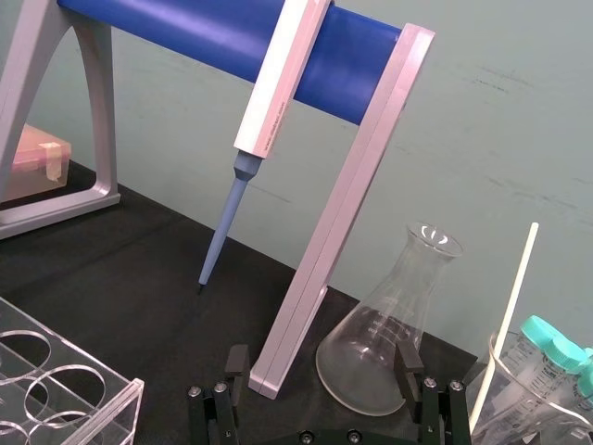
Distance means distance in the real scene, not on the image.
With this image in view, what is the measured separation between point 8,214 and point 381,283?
34.1 cm

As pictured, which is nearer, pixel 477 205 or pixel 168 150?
pixel 477 205

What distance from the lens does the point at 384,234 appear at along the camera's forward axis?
0.66 meters

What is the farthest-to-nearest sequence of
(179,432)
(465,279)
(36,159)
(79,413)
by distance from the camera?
(465,279)
(36,159)
(179,432)
(79,413)

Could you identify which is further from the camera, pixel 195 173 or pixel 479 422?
pixel 195 173

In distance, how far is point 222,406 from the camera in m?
0.14

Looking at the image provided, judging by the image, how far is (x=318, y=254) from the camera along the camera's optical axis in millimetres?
254

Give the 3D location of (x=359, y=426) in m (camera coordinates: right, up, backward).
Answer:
(0.045, -0.153, -0.279)

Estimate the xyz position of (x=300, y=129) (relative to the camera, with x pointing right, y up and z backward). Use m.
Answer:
(0.001, 0.179, -0.660)

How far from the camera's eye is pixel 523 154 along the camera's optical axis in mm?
553

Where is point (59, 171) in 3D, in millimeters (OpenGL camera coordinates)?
(-283, 67, -426)

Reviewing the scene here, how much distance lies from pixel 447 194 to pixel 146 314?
19.57 inches

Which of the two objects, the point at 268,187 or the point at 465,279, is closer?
the point at 465,279

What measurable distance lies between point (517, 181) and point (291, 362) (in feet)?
1.58

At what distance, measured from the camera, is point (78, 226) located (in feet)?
1.25

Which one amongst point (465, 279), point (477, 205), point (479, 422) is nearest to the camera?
point (479, 422)

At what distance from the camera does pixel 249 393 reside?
0.27 meters

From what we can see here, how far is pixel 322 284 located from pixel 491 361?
0.13 meters

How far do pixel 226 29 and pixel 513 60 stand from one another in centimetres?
45.8

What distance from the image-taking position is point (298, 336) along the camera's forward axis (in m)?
0.27

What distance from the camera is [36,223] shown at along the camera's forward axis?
1.146ft

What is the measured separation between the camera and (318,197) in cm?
69.0

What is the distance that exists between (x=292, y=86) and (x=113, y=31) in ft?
2.27
